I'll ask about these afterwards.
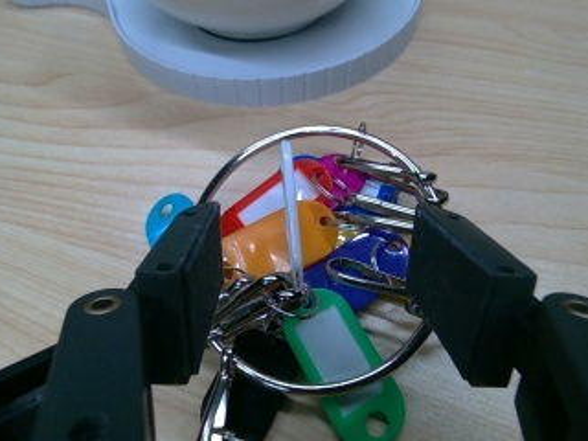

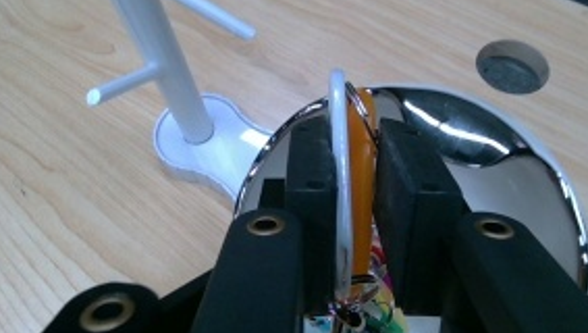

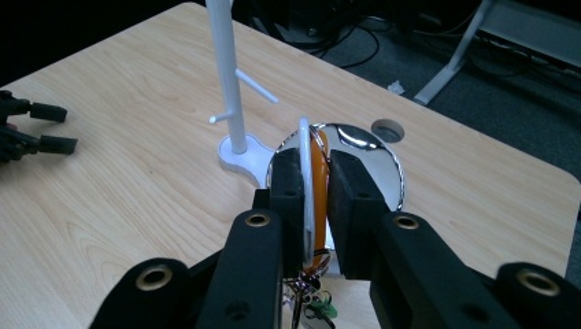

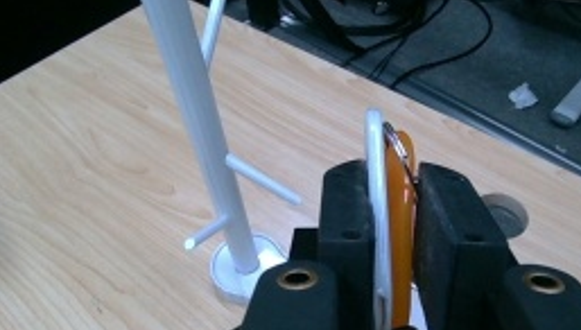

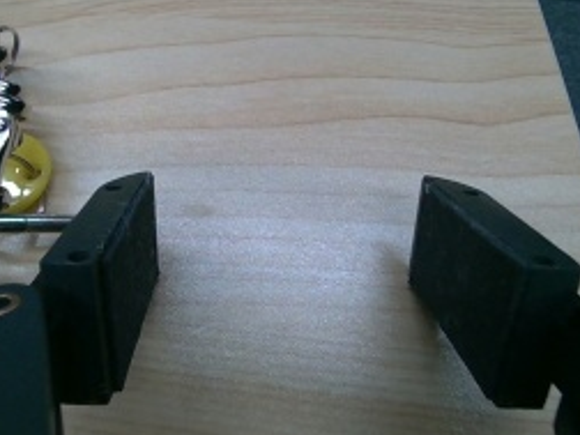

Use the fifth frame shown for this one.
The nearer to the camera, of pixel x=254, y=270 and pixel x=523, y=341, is pixel x=523, y=341.
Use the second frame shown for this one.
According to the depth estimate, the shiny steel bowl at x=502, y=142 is 150 millimetres from the camera.
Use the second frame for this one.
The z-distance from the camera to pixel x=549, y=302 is 55 millimetres.
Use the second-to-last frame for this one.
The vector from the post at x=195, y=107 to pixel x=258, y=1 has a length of 1497 millimetres.
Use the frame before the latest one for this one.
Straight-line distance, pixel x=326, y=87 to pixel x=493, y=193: 219 millimetres.
